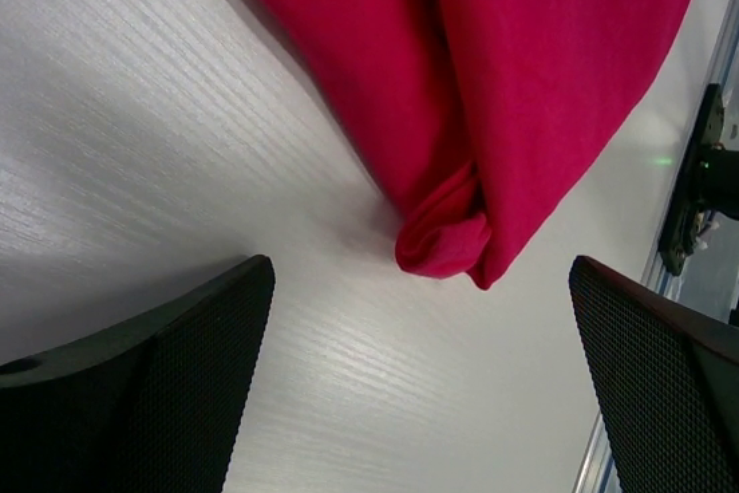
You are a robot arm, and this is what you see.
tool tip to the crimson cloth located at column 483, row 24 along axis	2.3 inches.
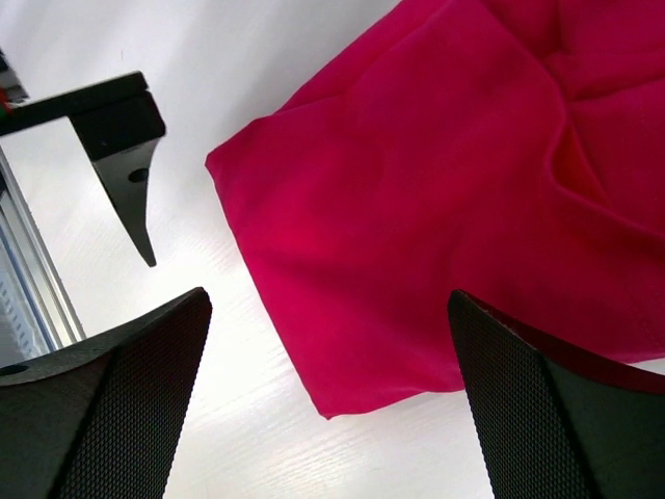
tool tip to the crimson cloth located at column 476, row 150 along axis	2.3 inches.
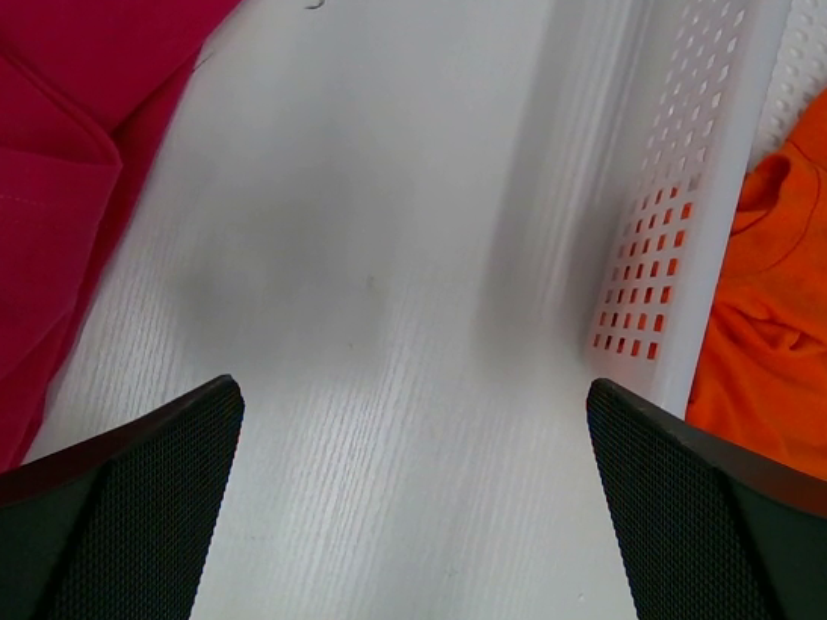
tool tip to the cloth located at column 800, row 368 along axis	2.5 inches.
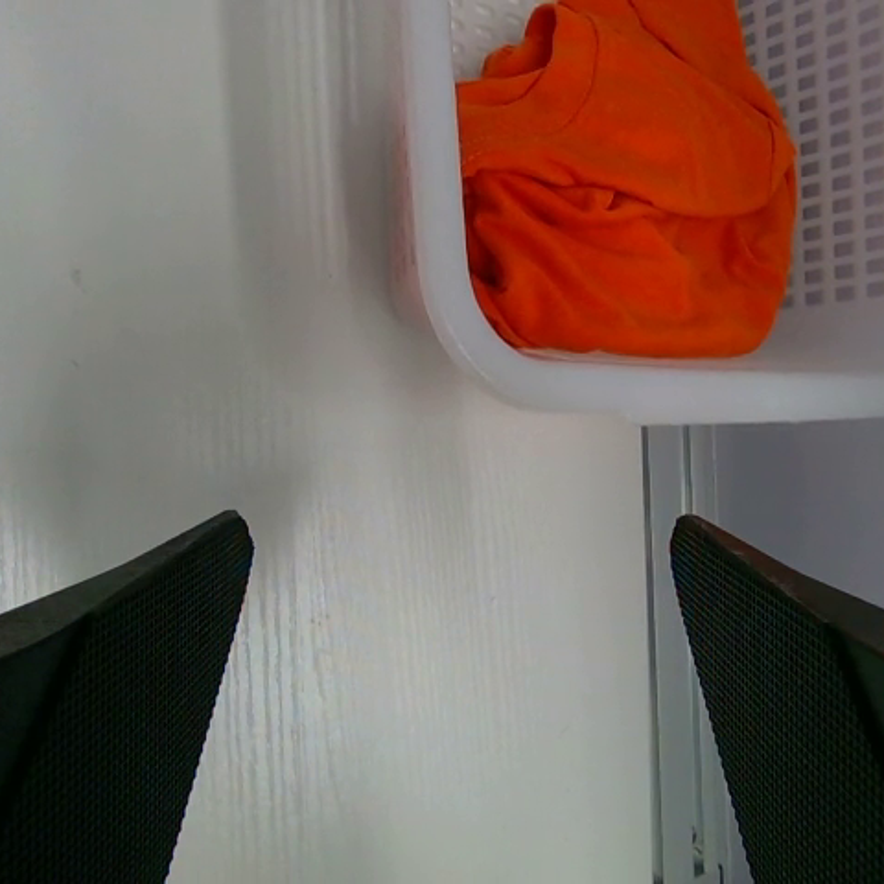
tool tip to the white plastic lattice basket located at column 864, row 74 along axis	10.1 inches.
